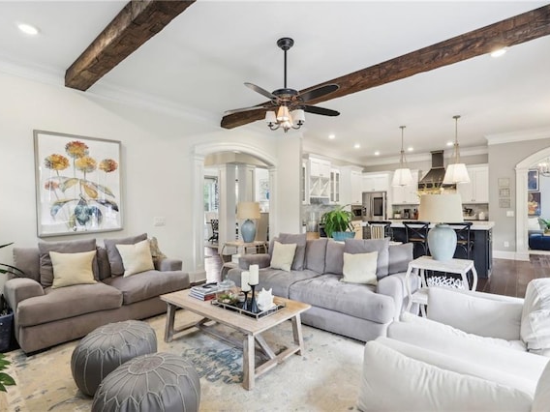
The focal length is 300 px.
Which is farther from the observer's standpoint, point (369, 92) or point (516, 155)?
point (516, 155)

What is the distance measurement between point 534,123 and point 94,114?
7.83 m

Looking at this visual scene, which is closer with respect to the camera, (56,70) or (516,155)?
(56,70)

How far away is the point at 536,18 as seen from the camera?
2.44 metres

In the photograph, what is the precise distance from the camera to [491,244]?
247 inches

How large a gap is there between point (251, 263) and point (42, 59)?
3.37 meters

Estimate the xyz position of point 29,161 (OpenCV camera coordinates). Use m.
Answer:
(-2.82, -0.51, 3.42)

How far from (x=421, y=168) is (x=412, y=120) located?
3.89m

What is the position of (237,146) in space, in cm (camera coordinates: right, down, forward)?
(-71, -113, 567)

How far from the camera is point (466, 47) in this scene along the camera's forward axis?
277 centimetres

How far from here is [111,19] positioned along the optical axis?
2570 millimetres

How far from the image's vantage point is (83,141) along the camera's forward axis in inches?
150

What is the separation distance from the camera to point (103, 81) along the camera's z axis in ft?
12.7

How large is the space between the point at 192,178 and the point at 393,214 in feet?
22.3

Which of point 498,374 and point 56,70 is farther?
point 56,70

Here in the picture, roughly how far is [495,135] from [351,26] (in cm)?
605

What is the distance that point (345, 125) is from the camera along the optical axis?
19.2 feet

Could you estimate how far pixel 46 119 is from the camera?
3.53 m

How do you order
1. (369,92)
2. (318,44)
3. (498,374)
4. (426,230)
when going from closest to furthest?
(498,374) < (318,44) < (369,92) < (426,230)

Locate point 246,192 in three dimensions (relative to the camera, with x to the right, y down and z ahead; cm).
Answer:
(-77, -35, 808)

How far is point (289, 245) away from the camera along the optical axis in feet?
13.6

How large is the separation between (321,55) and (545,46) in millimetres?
2268

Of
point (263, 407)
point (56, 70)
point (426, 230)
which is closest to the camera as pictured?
point (263, 407)
